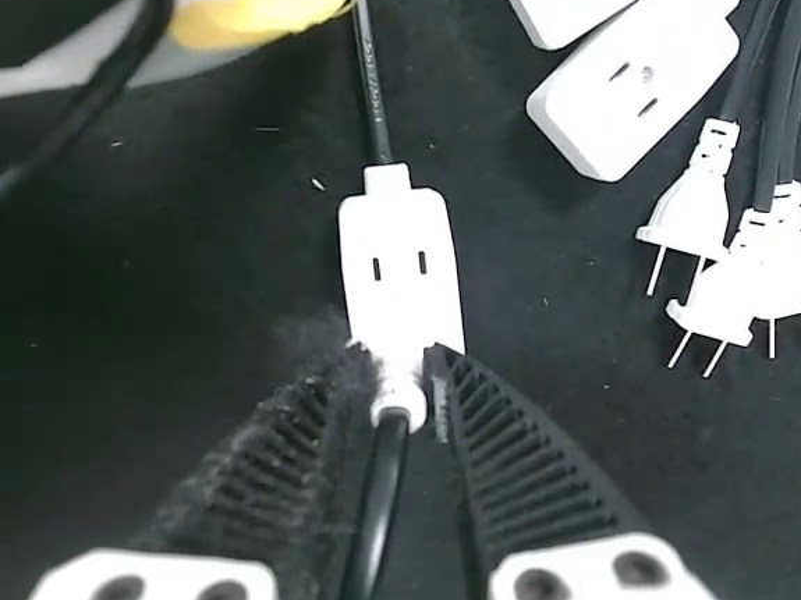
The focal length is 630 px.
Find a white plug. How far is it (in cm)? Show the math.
Location: (630, 82)
Opposite edges: (606, 27), (688, 109)
Size in pixels = sqrt((688 - 606)^2 + (109 - 27)^2) = 116 px
Physical size: about 3.0 cm
Distance from the camera = focal length * physical size / size in pixels = 630 * 3.0 / 116 = 16.3 cm
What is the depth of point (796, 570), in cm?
22.2
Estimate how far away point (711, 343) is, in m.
0.198
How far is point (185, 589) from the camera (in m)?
0.072
